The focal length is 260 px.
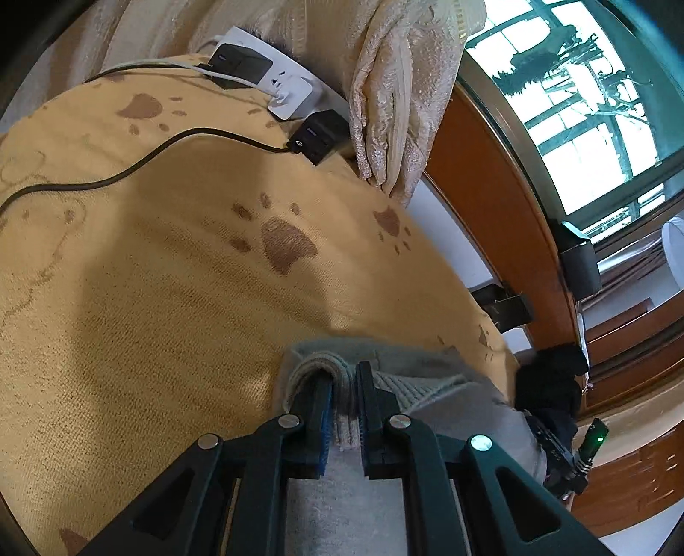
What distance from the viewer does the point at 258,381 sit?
11.8cm

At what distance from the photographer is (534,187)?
31.6 centimetres

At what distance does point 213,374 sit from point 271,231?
0.313 feet

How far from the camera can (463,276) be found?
388 mm

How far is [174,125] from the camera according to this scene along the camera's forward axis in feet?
0.416

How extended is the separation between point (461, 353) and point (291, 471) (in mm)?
268

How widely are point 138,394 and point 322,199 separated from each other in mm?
191

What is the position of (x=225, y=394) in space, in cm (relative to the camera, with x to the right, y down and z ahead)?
(-5.4, 4.2, 10.4)

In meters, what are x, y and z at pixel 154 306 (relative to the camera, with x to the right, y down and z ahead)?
(-0.085, 0.003, 0.095)

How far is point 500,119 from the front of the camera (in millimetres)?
266

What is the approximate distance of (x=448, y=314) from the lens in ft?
0.956

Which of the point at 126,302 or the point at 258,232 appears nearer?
the point at 126,302

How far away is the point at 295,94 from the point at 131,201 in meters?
0.176

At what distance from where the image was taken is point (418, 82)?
0.578ft

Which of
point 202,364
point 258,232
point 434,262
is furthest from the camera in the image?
point 434,262

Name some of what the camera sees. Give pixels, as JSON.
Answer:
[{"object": "grey sweater", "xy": [428, 385]}]

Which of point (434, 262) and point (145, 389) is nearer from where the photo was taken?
point (145, 389)

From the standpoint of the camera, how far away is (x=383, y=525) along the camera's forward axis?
0.318 feet
